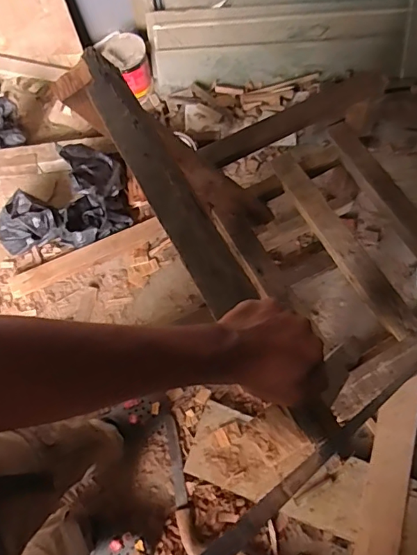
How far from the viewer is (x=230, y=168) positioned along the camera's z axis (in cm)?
154.4

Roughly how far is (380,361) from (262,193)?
540 mm

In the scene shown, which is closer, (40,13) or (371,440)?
(371,440)

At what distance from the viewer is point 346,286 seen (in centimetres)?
139.8

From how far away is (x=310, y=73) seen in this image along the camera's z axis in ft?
5.308

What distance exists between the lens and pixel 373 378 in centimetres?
76.5

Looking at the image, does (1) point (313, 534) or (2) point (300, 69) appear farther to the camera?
(2) point (300, 69)

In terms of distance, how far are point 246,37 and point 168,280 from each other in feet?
2.897

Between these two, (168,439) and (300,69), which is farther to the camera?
(300,69)

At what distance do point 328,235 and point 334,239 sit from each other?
0.016 m

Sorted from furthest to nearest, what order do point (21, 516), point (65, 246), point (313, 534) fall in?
1. point (65, 246)
2. point (313, 534)
3. point (21, 516)

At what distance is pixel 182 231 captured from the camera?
1.663 feet

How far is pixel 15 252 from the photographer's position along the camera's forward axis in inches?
56.90

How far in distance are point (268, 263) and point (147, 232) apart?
0.514 m

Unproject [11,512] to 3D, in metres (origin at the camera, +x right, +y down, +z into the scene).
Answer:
(-0.229, 0.272, 0.556)

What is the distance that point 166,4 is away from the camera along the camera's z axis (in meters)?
1.524

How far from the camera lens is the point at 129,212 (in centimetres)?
147.3

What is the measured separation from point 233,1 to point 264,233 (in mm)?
800

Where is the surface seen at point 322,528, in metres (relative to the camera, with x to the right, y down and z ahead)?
(0.281, 0.618, 1.181)

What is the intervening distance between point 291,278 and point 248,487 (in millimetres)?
572

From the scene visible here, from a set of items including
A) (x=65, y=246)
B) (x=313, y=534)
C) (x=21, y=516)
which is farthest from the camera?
(x=65, y=246)

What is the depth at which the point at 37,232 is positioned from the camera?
1.428m

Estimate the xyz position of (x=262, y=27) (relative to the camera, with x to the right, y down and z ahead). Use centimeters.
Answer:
(18.4, -85.5, 155.3)
